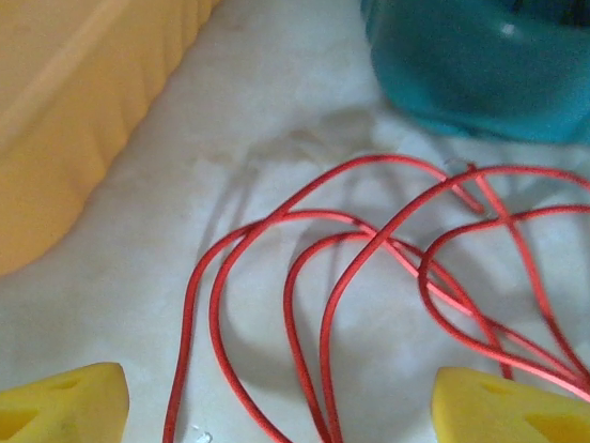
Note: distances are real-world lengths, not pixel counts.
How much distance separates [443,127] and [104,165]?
0.441 ft

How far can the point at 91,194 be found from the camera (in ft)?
0.500

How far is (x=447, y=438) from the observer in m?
0.087

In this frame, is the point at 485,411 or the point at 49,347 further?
the point at 49,347

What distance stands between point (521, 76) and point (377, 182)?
0.061 m

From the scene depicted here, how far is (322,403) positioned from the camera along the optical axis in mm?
132

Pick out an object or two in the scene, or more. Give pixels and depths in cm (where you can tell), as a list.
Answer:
- teal bin [497,71]: 14.1 cm
- red cable [369,232]
- desk [294,80]: 19.2 cm
- orange bin [39,112]: 8.9 cm

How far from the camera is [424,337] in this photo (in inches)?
5.78

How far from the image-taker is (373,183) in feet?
0.568

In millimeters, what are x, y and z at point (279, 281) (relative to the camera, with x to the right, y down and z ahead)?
(-6, 21, 148)

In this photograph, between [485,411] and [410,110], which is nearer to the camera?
[485,411]

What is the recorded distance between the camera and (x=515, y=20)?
125 mm

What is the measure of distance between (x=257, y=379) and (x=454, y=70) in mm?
123

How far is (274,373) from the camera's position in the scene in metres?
0.134

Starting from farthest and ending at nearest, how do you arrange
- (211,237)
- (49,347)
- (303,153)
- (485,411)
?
(303,153)
(211,237)
(49,347)
(485,411)

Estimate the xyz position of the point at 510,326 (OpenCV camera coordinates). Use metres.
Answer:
(0.078, 0.038, 0.154)

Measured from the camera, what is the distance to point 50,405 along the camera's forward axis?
0.225ft

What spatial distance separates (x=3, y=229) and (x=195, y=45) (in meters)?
0.124
